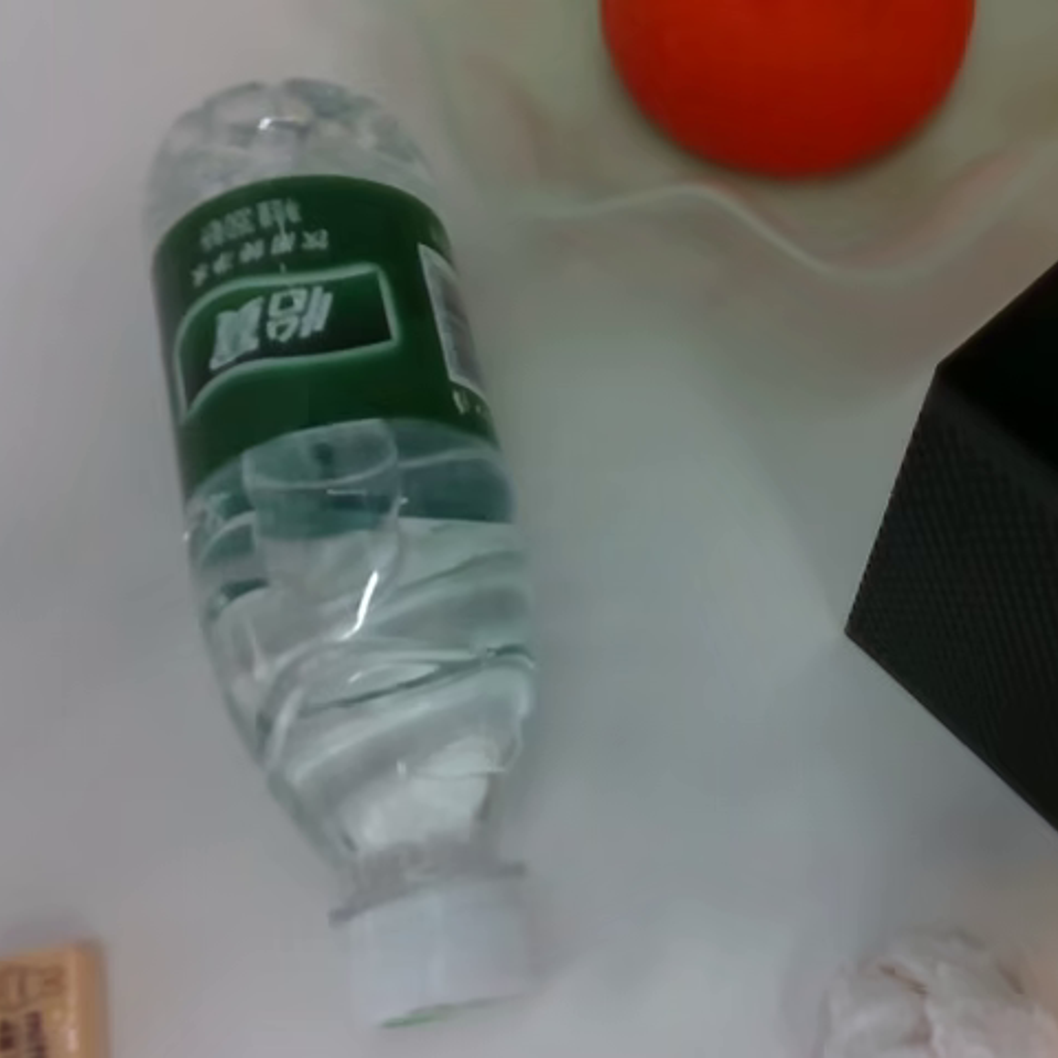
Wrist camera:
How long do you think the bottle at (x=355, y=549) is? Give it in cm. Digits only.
17.8
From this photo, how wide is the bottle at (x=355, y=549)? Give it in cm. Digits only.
5.6
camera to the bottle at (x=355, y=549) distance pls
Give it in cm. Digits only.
22.8
